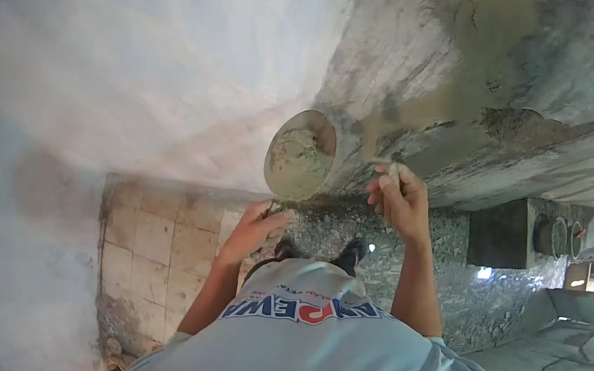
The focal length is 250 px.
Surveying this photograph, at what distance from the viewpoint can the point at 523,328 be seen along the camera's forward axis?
1.368 metres

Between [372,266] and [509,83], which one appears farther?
[372,266]

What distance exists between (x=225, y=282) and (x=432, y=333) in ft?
1.286

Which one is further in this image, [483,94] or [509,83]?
[483,94]

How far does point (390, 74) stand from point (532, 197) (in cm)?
139.1

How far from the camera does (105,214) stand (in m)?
1.394

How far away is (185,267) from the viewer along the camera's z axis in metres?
1.452

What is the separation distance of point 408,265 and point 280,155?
0.292m

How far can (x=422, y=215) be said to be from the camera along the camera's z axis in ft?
1.237

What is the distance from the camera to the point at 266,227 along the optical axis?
413 millimetres

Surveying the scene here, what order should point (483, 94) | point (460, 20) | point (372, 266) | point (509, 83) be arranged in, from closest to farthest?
point (460, 20)
point (509, 83)
point (483, 94)
point (372, 266)

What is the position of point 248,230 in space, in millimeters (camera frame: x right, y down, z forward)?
(-83, 76, 414)

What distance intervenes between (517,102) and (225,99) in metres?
0.593

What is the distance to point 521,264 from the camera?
97.5cm

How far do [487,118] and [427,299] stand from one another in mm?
396

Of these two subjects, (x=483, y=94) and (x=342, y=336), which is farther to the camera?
(x=483, y=94)

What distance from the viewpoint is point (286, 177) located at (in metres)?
0.404

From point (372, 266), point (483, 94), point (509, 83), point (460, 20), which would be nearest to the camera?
point (460, 20)

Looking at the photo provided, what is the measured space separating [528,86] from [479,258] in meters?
1.478

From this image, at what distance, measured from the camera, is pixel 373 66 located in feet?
1.122

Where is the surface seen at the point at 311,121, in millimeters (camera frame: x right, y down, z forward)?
(25, -114, 438)

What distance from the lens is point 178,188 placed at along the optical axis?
1486 millimetres

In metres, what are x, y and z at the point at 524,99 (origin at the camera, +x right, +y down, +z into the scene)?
(0.424, -0.159, 0.301)
